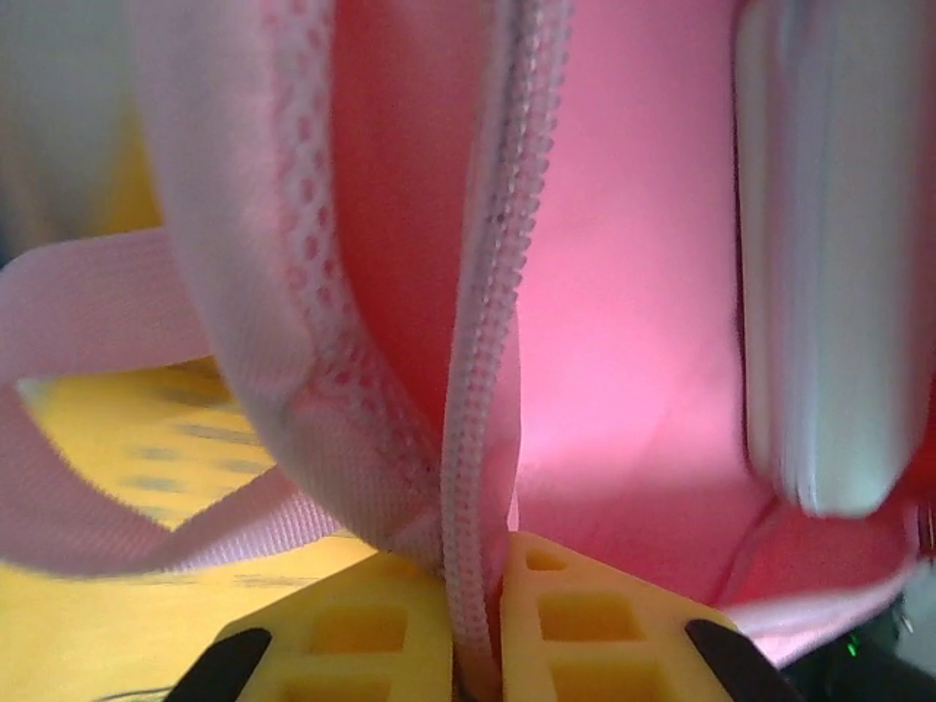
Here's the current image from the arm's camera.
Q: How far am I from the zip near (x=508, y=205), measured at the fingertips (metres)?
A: about 0.06 m
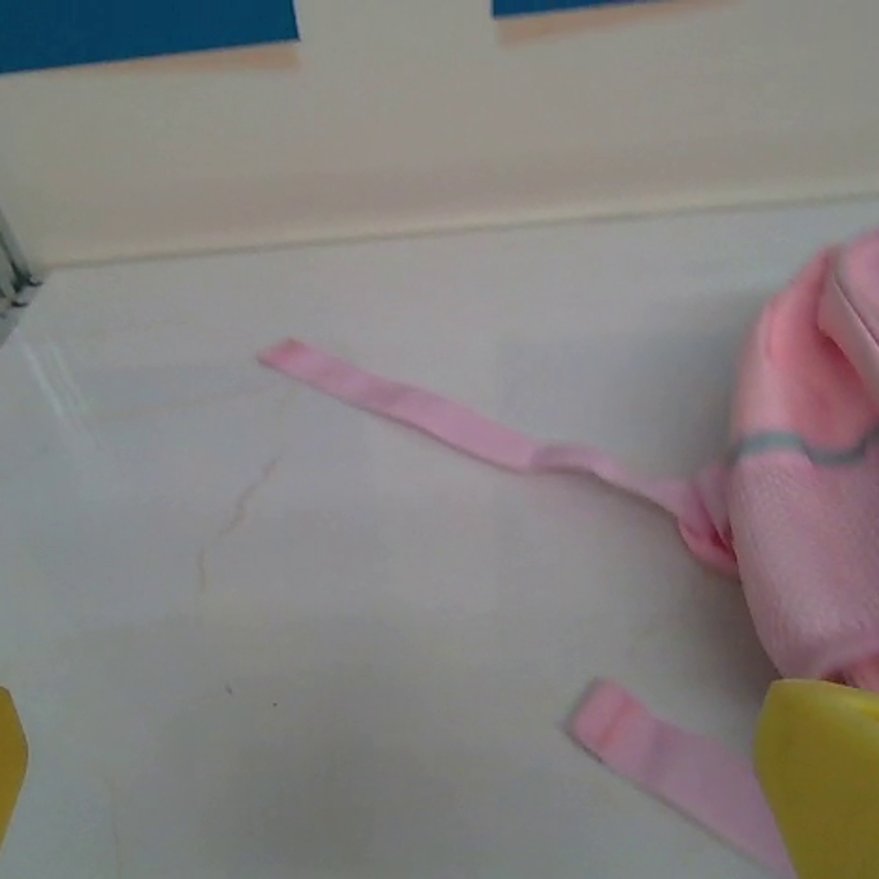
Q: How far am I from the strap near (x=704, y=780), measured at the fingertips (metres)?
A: about 0.19 m
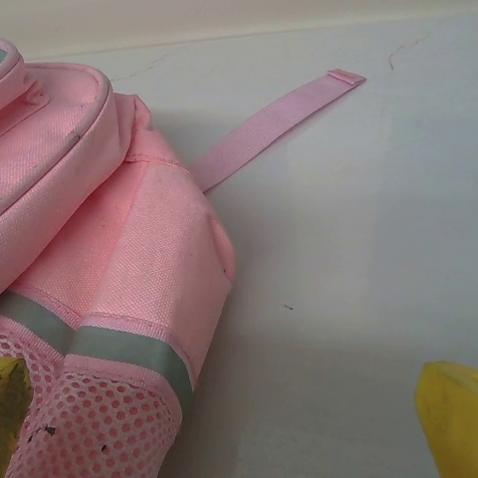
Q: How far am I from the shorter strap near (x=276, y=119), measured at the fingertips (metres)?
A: about 0.22 m
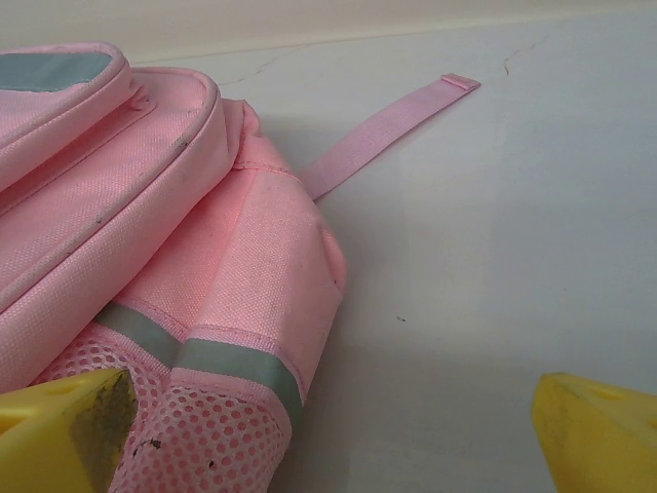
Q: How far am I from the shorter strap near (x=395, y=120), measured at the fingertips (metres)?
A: about 0.22 m
